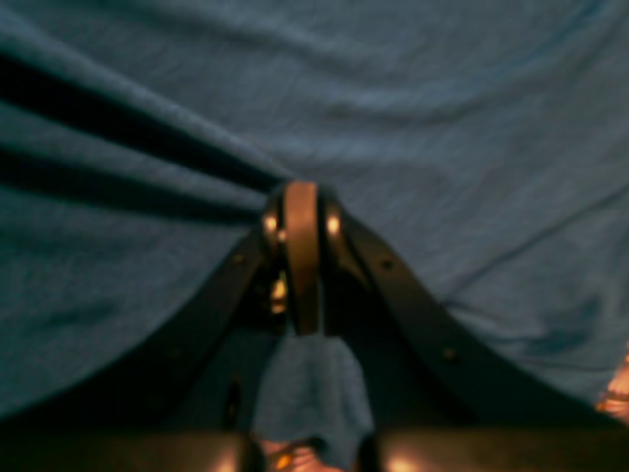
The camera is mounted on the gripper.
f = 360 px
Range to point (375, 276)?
I'd say 78 mm.

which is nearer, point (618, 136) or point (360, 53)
Point (360, 53) is closer.

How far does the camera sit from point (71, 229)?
Estimated at 132 mm.

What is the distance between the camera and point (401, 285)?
Maybe 75 mm.

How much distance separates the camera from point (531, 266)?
198 mm from the camera.

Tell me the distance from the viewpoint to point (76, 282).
Its depth is about 134 mm.

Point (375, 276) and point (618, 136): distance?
It comes to 219 mm.

